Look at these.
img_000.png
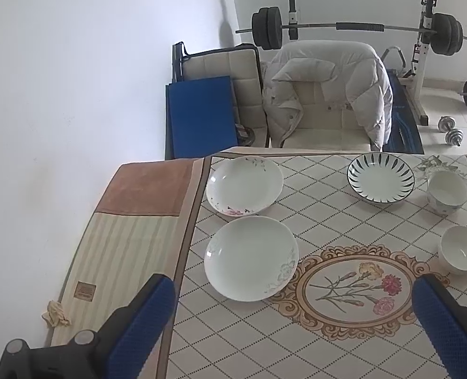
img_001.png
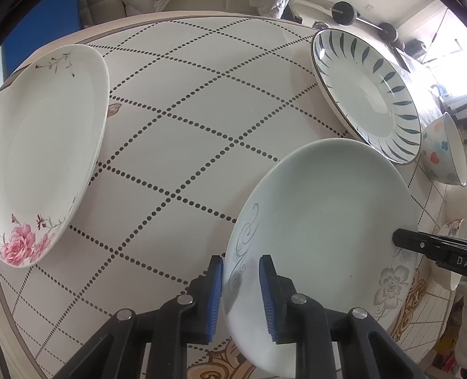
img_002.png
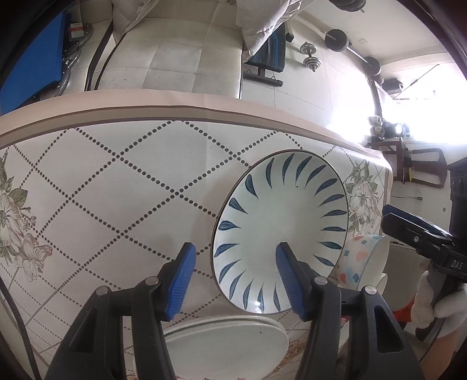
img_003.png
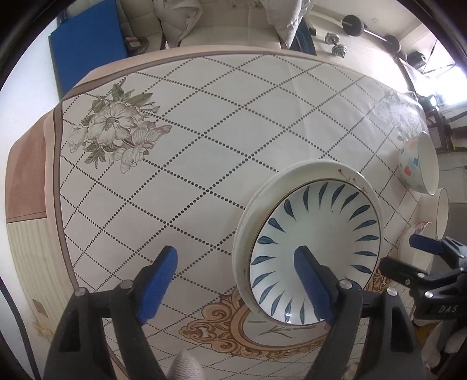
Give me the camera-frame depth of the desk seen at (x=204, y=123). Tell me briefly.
Around 20.4 cm.
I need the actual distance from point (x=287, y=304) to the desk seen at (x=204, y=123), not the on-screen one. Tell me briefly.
Roughly 24.7 cm in a straight line.
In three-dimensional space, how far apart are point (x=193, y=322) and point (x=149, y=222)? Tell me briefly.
Estimated: 15.4 cm.
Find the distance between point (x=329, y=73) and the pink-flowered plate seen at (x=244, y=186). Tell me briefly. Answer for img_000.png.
I'd say 68.7 cm.
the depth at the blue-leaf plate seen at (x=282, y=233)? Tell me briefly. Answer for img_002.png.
Approximately 19.6 cm.
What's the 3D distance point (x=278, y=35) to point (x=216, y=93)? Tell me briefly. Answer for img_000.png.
Just about 87.2 cm.
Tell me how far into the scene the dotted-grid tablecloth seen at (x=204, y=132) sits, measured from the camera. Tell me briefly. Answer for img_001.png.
It's roughly 15.1 cm from the lens.
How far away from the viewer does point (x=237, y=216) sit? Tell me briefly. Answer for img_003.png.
About 20.9 cm.
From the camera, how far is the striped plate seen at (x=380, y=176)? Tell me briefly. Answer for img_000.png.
The striped plate seen at (x=380, y=176) sits about 69.9 cm away.
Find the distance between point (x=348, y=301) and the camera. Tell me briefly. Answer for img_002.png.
Depth: 6.1 cm.
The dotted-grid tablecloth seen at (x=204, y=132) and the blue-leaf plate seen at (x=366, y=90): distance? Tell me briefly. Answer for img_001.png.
About 21.2 cm.
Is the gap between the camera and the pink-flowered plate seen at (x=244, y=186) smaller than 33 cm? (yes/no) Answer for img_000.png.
No.
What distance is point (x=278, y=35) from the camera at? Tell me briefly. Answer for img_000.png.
I'd say 176.8 cm.
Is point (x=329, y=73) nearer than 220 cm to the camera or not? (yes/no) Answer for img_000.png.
Yes.
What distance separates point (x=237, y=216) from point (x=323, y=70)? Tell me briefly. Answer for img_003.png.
Straight line: 27.2 cm.
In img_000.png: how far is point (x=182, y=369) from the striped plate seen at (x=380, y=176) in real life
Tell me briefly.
Somewhere around 67.8 cm.
